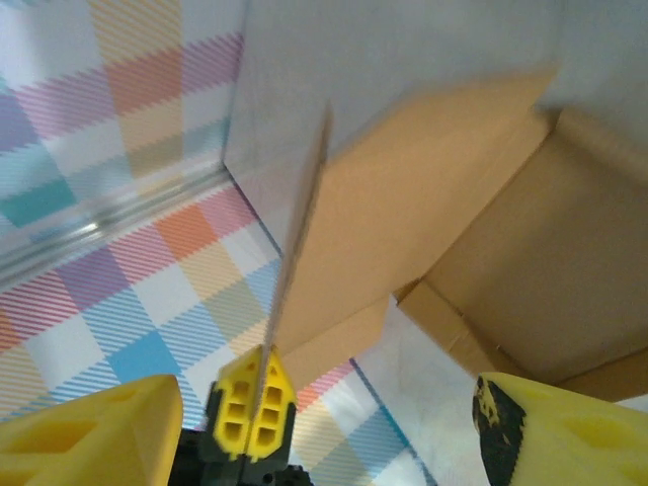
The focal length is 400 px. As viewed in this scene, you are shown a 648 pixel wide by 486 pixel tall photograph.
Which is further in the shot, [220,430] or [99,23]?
[99,23]

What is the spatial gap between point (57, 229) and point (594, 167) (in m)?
0.726

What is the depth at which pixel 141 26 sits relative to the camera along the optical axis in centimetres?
39.9

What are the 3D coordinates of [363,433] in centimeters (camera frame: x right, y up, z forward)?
(8.3, -35.3, 73.8)

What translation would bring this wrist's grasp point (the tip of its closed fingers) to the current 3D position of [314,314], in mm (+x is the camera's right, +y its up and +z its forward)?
(-5, -9, 156)

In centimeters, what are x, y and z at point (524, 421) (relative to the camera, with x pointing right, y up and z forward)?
(3.7, -3.2, 7.1)

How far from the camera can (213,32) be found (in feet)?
1.514

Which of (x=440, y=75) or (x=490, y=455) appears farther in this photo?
(x=440, y=75)

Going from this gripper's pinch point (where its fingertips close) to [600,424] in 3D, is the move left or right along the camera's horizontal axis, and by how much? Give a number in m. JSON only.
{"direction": "right", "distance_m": 0.049}

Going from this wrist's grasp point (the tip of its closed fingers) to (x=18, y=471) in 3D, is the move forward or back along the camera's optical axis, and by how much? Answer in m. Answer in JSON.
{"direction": "back", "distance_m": 0.034}

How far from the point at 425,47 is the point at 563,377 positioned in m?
0.275

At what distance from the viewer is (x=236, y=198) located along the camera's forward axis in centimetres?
80.6

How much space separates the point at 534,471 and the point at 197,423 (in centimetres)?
68.8

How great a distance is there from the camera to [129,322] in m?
0.673

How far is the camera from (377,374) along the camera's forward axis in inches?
25.66

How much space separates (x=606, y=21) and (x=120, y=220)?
713mm

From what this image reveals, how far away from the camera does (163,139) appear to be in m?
0.598

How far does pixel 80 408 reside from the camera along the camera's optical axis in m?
0.075

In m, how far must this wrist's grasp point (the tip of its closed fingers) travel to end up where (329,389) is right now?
0.692

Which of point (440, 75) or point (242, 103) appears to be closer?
point (440, 75)

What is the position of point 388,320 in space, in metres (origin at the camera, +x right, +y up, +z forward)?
(0.093, -0.102, 0.535)

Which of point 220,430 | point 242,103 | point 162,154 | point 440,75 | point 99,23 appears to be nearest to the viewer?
point 220,430

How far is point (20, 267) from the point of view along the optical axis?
2.070ft

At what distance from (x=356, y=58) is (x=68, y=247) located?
1.894 ft

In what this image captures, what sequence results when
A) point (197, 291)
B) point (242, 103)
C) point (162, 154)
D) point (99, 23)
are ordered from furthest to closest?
point (197, 291) → point (162, 154) → point (242, 103) → point (99, 23)

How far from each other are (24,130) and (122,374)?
1.314 ft

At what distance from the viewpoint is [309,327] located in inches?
10.51
